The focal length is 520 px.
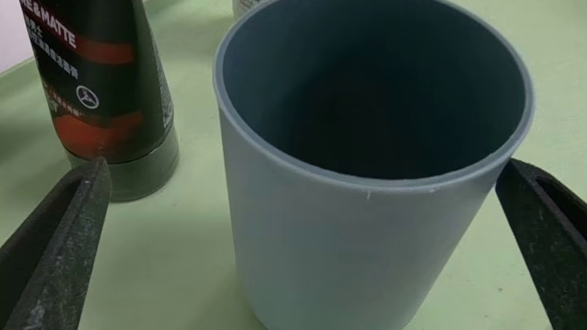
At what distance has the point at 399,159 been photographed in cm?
16.7

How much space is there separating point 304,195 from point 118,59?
0.09m

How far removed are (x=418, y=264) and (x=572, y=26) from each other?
0.25m

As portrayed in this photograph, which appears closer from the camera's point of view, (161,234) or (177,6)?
(161,234)

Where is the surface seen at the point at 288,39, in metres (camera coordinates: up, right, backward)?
(0.034, -0.002, -0.143)

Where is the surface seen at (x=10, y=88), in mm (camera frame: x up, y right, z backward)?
(38, -141, -250)

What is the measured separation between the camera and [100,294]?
0.19 metres

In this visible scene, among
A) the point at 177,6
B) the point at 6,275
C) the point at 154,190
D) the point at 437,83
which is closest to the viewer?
the point at 6,275

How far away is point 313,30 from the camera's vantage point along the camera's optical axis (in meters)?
0.14

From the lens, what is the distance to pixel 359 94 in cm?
15.9

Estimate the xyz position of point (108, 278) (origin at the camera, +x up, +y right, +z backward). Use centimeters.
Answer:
(-4.4, -7.2, -19.4)

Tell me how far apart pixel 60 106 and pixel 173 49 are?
0.11 metres

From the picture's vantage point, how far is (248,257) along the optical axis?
0.478 ft

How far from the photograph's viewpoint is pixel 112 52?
0.16 m

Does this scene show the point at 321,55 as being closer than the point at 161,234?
Yes

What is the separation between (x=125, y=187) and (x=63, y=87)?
50mm

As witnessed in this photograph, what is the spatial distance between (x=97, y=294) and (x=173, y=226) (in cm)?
4.0

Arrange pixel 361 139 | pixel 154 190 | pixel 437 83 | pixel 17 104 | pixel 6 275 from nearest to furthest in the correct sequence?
pixel 6 275, pixel 437 83, pixel 361 139, pixel 154 190, pixel 17 104

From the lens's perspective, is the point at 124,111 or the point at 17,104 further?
the point at 17,104

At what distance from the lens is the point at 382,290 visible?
0.445 ft

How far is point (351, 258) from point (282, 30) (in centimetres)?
6.3

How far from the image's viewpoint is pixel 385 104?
15.9cm

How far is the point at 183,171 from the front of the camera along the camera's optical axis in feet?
0.75
